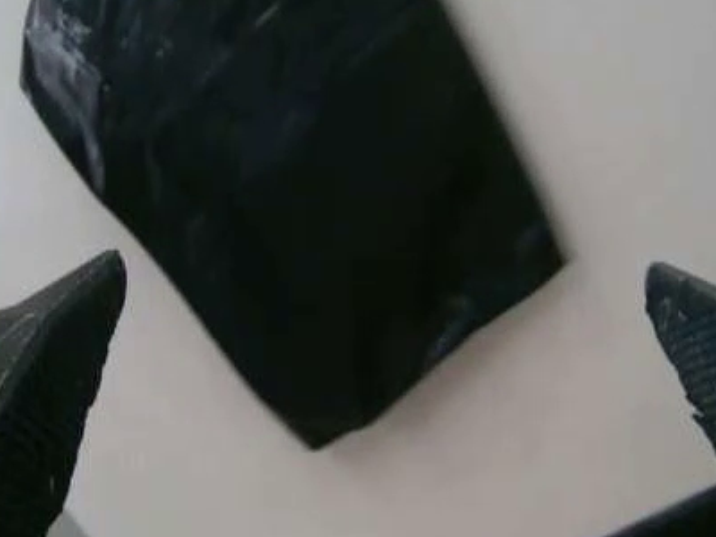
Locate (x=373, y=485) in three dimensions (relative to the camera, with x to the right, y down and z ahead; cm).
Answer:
(1.6, 18.9, 67.9)

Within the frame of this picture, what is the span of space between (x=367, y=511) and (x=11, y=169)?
1.640 ft

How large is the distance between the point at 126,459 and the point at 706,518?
66.6cm

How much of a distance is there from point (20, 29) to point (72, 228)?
0.535 feet

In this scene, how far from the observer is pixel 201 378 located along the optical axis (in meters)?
0.664

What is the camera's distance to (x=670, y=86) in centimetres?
47.9

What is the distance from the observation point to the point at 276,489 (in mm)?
708

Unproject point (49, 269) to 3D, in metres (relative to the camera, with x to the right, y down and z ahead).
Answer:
(-0.357, 0.001, 0.642)

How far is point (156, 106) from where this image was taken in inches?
19.87

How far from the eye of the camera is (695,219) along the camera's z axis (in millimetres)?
513

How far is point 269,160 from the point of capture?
50.3 centimetres

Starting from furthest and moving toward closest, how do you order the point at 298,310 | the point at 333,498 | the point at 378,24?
the point at 333,498, the point at 298,310, the point at 378,24

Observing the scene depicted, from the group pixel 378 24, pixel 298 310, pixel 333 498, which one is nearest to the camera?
pixel 378 24

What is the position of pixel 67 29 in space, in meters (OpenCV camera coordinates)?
(-0.254, -0.157, 0.483)

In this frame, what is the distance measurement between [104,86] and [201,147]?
96 mm

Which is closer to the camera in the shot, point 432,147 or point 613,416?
point 432,147

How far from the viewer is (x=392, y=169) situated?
0.500 meters

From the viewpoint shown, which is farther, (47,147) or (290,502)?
(290,502)

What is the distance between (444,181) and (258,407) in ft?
1.000

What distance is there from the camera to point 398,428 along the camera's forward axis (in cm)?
64.4

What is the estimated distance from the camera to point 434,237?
521 mm

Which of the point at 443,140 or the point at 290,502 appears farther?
the point at 290,502

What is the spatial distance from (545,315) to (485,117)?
16.8cm
